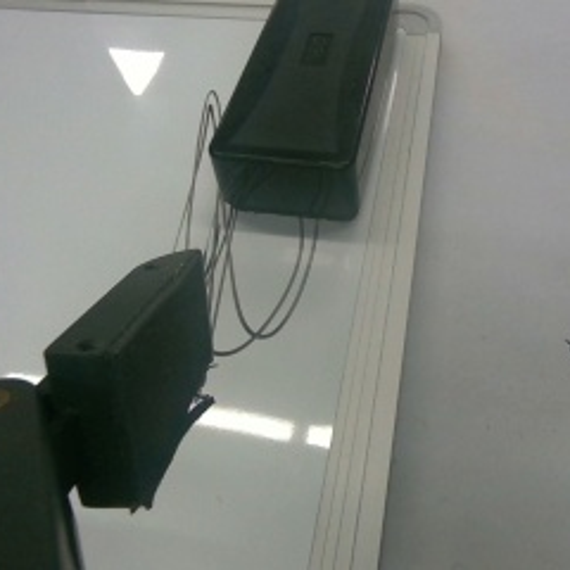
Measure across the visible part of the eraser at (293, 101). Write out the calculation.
True size ≈ 5.0 cm
Endpoints: (235, 89), (366, 116)
Apparent size = √((366 − 235)² + (116 − 89)²) = 134 px
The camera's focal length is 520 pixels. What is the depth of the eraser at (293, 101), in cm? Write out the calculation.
Distance = focal length × true size / apparent size = 520 × 5.0 / 134 = 19.4 cm
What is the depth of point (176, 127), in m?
0.225
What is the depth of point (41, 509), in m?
0.050
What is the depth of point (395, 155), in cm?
20.5
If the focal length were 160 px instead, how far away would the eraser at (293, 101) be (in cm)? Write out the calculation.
Distance = focal length × true size / apparent size = 160 × 5.0 / 134 = 6.0 cm
